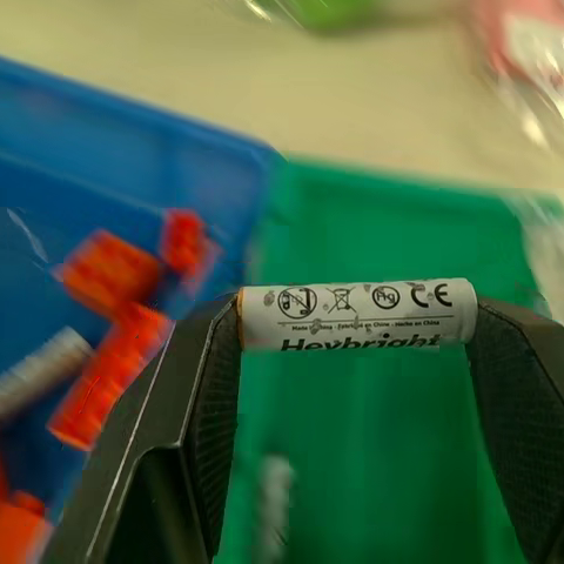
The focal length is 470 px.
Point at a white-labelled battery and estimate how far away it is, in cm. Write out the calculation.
Position in the image: (356, 315)
Endpoints: (242, 320), (475, 311)
Apparent size = sqrt((475 - 242)^2 + (320 - 311)^2) = 233 px
Physical size: about 4.6 cm
Distance = focal length * physical size / apparent size = 470 * 4.6 / 233 = 9.3 cm
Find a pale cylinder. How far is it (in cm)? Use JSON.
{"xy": [272, 495], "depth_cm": 15.2}
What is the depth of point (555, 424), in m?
0.06
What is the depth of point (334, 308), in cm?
9.1
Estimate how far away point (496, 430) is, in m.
0.08
